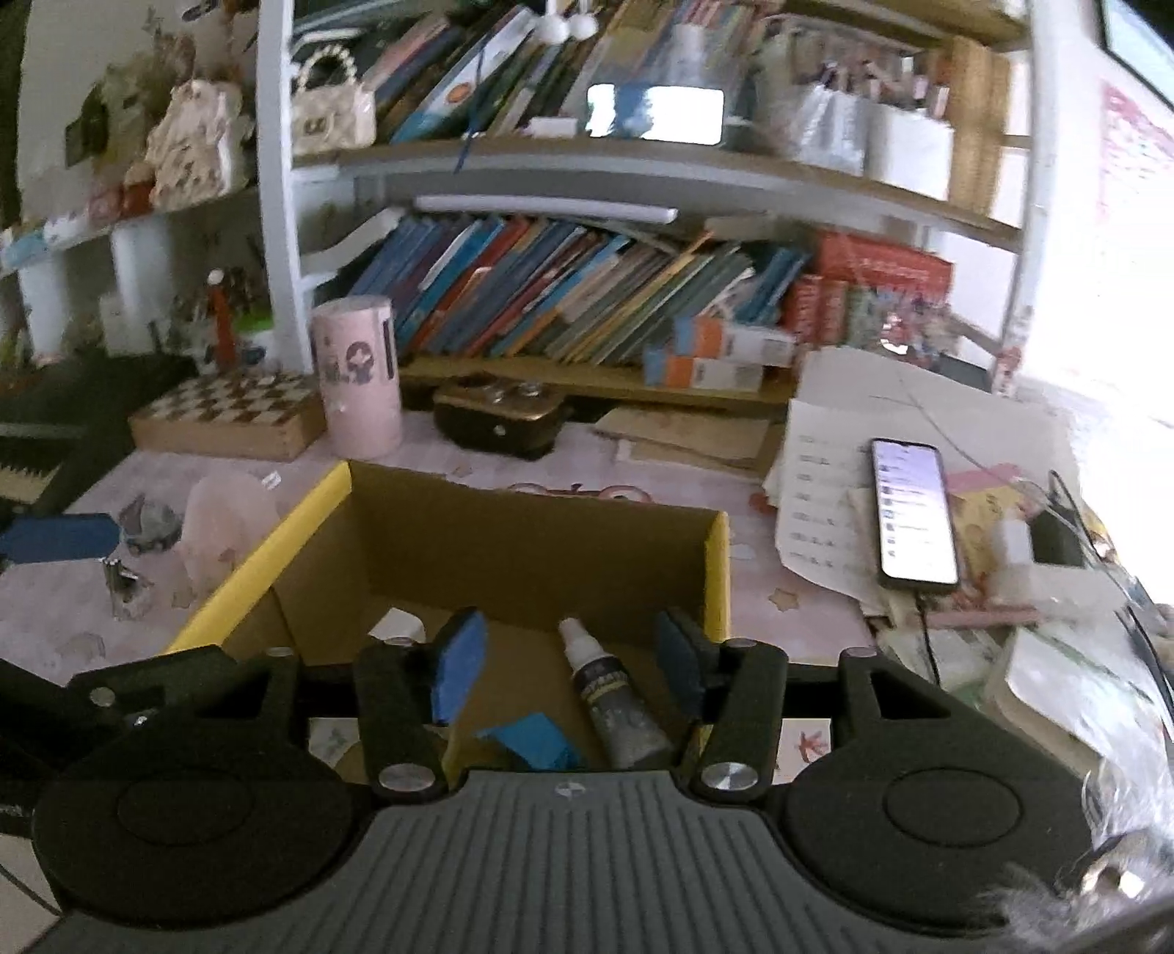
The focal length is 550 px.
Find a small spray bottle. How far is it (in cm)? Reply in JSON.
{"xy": [610, 698], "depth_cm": 28.7}
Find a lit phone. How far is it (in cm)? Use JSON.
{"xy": [914, 514], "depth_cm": 39.7}
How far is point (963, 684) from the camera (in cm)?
28.1
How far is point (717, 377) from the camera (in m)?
0.634
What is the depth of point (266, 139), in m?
0.486
